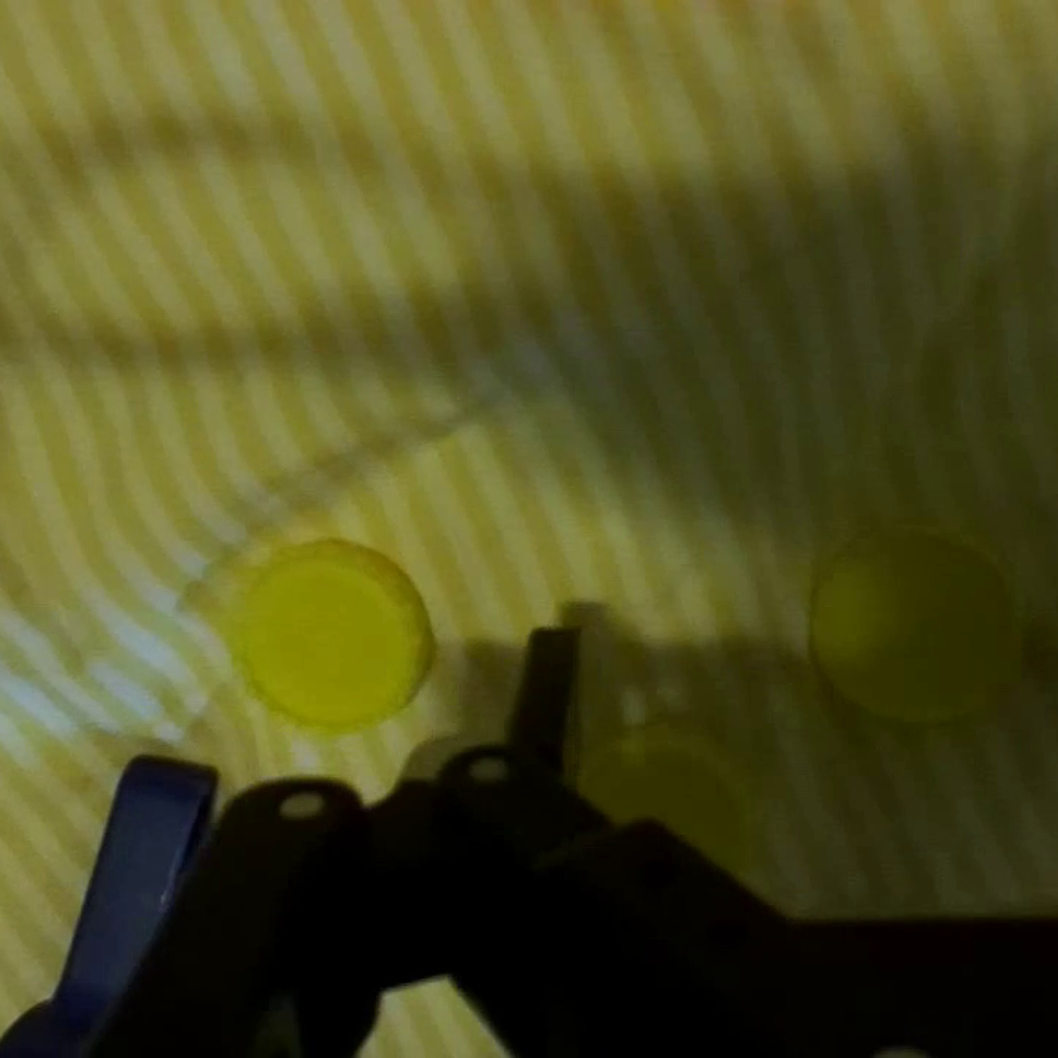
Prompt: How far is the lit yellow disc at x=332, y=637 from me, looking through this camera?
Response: approximately 175 millimeters

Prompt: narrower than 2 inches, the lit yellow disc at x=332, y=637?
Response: yes

